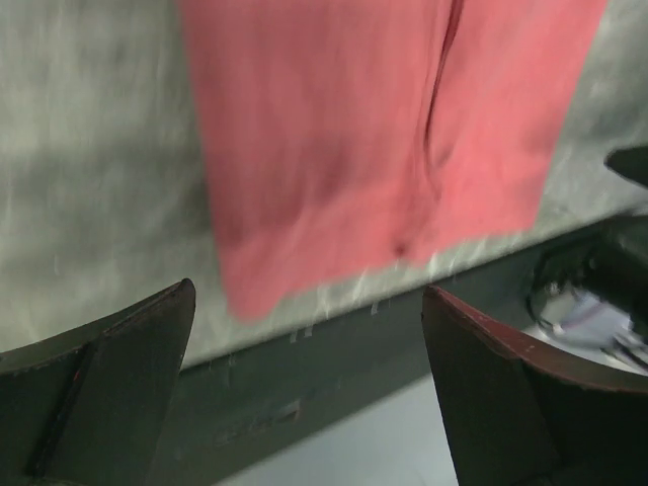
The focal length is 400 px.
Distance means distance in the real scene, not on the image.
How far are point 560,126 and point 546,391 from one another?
0.284 meters

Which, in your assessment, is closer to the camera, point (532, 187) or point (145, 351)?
point (145, 351)

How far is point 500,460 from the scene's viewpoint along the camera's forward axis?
0.271 ft

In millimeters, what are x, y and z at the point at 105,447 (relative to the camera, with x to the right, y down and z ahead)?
(-50, 46, 90)

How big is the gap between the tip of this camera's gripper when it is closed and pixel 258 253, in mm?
55

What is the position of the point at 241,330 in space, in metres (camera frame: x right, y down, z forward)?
(-0.047, 0.049, 0.228)

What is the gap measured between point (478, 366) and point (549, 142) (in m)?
0.255

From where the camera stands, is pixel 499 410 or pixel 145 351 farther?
pixel 145 351

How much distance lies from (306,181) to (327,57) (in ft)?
0.190

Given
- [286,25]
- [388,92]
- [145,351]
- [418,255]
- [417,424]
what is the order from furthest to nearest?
[417,424] → [418,255] → [388,92] → [286,25] → [145,351]

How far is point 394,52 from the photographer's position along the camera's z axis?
188mm

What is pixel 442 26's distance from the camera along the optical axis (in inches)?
7.65

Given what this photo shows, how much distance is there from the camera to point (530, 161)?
28.7cm

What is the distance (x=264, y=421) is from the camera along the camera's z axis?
27.4 cm

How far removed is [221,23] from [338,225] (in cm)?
11.6

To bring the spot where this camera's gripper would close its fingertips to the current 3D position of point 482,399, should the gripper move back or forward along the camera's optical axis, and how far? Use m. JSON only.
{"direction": "back", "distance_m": 0.058}

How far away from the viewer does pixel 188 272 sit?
0.628 feet

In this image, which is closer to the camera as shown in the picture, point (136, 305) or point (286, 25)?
point (136, 305)

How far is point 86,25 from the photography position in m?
0.126

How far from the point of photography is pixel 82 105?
136 mm

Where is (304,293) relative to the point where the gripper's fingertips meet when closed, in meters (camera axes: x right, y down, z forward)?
(-0.005, 0.011, 0.090)

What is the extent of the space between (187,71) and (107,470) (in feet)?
0.427

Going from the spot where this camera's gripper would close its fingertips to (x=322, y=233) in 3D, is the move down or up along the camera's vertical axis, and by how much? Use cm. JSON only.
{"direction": "up", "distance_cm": 2.4}

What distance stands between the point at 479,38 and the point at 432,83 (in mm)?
36

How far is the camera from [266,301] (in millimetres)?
209

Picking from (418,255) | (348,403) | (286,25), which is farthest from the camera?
(348,403)

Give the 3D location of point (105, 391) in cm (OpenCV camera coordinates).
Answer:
(-4.9, 3.3, 8.9)
